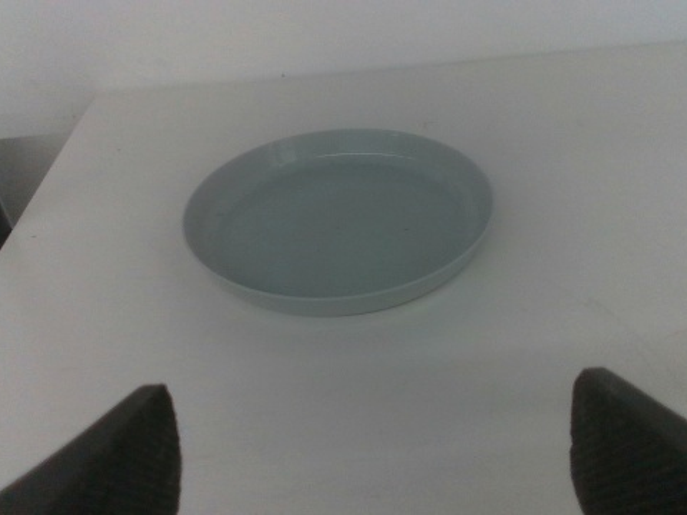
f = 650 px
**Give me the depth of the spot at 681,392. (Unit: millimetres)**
276 mm

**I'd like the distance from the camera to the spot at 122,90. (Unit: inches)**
24 in

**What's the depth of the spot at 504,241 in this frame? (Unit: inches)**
15 in

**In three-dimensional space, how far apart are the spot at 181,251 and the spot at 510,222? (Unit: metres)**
0.20 m

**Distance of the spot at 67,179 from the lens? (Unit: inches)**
19 in

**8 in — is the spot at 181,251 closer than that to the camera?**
no

